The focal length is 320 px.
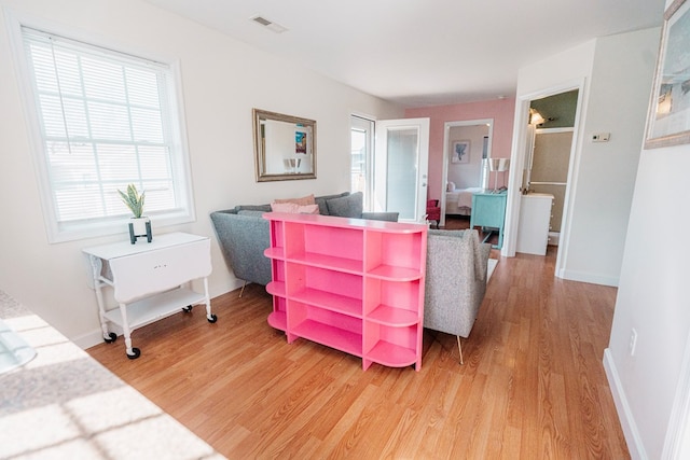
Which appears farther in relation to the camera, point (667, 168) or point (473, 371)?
point (473, 371)

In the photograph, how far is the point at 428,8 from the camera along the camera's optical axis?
7.85ft

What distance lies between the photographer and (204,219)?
2936 millimetres

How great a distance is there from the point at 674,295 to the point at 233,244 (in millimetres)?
2807

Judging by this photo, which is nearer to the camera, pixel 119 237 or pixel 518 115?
pixel 119 237

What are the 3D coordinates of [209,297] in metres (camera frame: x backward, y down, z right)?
(-2.75, 0.58, -1.16)

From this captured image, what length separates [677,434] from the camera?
103 cm

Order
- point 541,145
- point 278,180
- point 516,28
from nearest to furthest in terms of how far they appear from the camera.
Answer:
point 516,28 → point 278,180 → point 541,145

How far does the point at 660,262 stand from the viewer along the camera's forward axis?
1367 millimetres

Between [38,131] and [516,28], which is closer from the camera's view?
[38,131]

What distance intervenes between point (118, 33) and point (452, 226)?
19.0 ft

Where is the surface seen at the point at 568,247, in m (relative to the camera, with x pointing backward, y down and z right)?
(-3.50, 0.19, 2.44)

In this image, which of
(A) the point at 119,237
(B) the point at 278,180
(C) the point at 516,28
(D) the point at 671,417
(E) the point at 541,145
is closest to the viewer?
(D) the point at 671,417

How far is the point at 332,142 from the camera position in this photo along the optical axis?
15.0ft

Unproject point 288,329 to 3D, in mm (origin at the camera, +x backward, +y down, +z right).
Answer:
(-2260, 698, -398)

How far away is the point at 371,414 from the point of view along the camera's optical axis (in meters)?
1.64

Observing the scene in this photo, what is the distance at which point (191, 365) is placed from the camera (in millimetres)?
2037

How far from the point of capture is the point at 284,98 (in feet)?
12.0

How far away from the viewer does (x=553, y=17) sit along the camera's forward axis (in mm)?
2596

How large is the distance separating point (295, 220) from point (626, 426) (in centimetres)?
195

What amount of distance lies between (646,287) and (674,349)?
1.45 ft

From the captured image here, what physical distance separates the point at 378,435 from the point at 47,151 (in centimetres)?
255

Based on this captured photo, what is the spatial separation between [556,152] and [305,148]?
13.2 feet
